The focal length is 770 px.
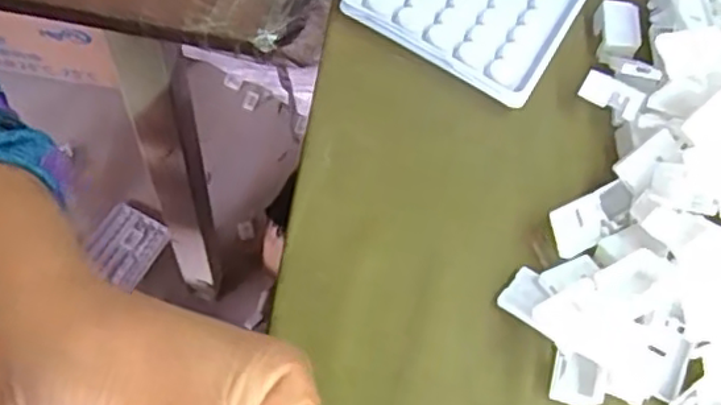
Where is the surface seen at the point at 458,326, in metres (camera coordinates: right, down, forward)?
(0.038, 0.048, 0.297)

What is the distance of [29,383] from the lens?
0.729 feet

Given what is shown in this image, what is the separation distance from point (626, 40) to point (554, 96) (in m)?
0.048

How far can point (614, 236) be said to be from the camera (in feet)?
0.997

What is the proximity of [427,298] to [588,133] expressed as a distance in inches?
4.08

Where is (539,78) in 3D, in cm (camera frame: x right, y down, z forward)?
(7.9, -5.5, 33.3)

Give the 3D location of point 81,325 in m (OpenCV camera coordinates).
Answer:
(-0.081, 0.035, 0.226)

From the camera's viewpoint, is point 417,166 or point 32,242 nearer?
point 32,242

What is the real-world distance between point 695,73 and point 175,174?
0.491 meters

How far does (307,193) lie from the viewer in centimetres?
31.3

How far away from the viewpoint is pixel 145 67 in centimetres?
54.9

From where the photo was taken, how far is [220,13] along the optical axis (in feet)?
1.296

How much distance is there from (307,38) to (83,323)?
0.704ft

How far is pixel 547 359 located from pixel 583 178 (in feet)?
0.257

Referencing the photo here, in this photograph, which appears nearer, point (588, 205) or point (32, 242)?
point (32, 242)

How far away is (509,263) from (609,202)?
5.5 centimetres

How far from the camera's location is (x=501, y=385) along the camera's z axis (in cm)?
29.0

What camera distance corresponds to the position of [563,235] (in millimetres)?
302

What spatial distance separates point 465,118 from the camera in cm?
32.9

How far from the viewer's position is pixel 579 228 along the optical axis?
1.005 ft
